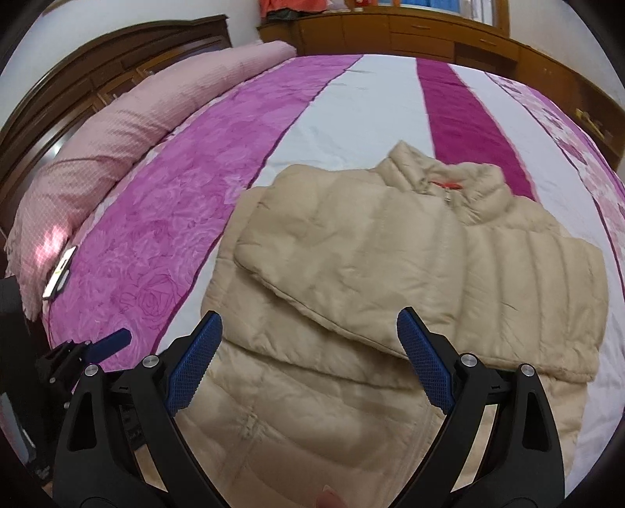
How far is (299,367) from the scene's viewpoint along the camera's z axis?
173 millimetres

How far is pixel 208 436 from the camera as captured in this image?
0.14 m

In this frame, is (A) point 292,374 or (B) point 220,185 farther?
(B) point 220,185

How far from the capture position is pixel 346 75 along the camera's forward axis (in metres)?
0.67

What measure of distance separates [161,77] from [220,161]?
634mm

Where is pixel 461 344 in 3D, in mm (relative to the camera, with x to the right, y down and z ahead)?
(116, 73, 144)

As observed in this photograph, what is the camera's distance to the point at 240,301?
7.40 inches

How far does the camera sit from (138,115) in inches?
18.97

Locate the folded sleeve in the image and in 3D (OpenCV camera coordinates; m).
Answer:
(328, 281), at (0.013, 0.022, 0.159)

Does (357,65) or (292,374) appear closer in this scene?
(292,374)

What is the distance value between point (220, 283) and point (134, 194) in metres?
0.44

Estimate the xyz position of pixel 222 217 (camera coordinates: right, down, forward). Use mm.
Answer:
(-124, -45, 324)

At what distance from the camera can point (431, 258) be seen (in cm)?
15.3

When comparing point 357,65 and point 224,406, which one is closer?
point 224,406

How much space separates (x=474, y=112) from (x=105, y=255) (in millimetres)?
869

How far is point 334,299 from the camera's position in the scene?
0.15 meters

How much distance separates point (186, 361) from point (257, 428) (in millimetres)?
124

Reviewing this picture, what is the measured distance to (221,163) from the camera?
0.41 m
